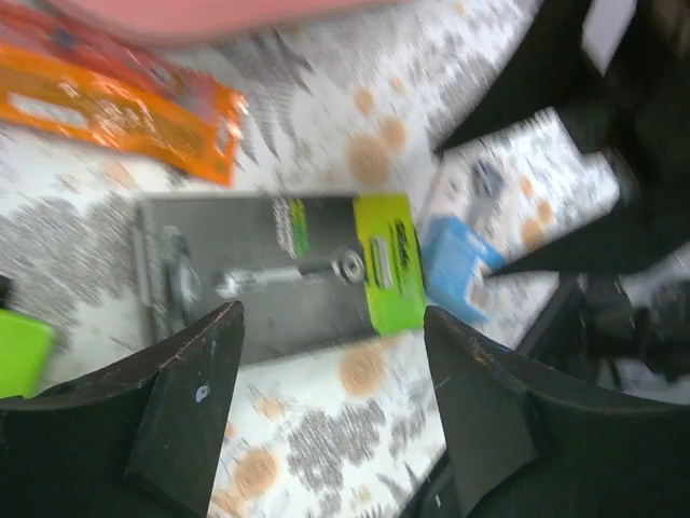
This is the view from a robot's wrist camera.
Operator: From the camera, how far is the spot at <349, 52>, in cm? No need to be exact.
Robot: Approx. 37 cm
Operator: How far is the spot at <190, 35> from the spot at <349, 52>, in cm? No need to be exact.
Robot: Approx. 15 cm
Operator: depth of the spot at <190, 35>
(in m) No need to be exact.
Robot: Approx. 0.27 m
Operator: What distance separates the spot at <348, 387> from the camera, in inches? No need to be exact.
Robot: Approx. 13 in
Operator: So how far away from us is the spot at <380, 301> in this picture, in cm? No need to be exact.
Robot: Approx. 28 cm
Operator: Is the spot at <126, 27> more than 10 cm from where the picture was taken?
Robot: Yes
